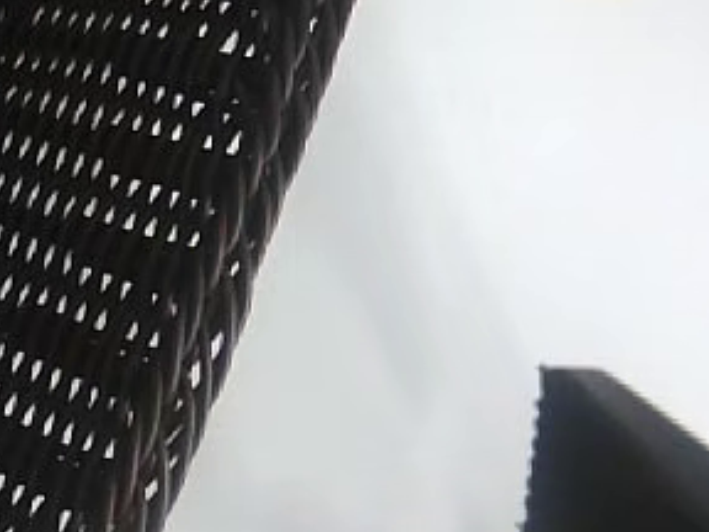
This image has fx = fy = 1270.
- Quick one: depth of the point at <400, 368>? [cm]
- Approximately 46.7 centimeters
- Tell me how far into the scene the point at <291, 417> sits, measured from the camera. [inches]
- Approximately 17.1 inches
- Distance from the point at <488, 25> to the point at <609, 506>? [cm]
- Approximately 38.0 centimeters
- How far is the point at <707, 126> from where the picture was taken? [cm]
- Approximately 57.6 centimeters
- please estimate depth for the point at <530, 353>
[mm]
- Approximately 518 millimeters
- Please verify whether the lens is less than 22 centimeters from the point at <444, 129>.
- No
